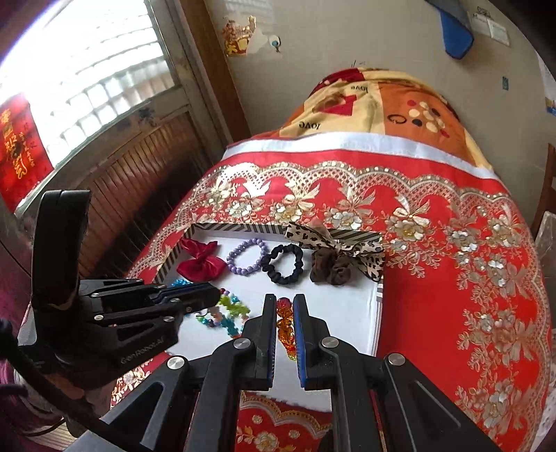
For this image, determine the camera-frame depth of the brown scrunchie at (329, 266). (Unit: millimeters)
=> 268 millimeters
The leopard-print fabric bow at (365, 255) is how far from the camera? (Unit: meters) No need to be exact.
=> 0.24 meters
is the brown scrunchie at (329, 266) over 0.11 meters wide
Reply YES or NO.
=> NO
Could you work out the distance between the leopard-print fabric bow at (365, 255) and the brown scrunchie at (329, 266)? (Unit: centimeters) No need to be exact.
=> 5 centimeters
